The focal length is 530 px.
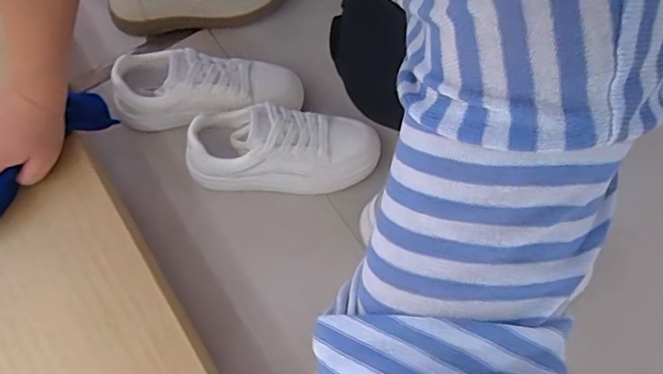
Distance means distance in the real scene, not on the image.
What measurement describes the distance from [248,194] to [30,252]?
0.24 m

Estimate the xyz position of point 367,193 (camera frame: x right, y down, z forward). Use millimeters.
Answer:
(45, 8, 653)

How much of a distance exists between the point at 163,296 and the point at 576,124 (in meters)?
0.44

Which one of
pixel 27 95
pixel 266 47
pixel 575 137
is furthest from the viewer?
pixel 266 47

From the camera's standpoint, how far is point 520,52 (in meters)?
0.17

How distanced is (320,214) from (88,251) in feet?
0.85

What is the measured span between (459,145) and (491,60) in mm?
31

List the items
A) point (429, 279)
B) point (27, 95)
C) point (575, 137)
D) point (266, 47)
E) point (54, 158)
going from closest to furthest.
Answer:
1. point (575, 137)
2. point (429, 279)
3. point (27, 95)
4. point (54, 158)
5. point (266, 47)

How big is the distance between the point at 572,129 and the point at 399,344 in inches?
3.84

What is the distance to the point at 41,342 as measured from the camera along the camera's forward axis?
0.50 m

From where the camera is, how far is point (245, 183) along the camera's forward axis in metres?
0.65

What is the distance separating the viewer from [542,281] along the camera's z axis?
0.19m

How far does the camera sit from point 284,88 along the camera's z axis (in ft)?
2.18

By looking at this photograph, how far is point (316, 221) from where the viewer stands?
25.33 inches

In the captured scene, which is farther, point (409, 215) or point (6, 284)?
point (6, 284)

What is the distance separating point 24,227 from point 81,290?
97mm

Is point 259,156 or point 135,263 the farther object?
point 259,156

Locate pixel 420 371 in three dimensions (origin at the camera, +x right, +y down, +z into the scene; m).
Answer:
(0.032, 0.066, 0.190)

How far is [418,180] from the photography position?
0.666ft

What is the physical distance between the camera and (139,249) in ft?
1.75

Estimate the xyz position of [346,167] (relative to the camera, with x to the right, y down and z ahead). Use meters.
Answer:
(0.018, -0.023, 0.633)

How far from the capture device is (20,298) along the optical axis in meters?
0.51

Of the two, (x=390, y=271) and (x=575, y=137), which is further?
(x=390, y=271)
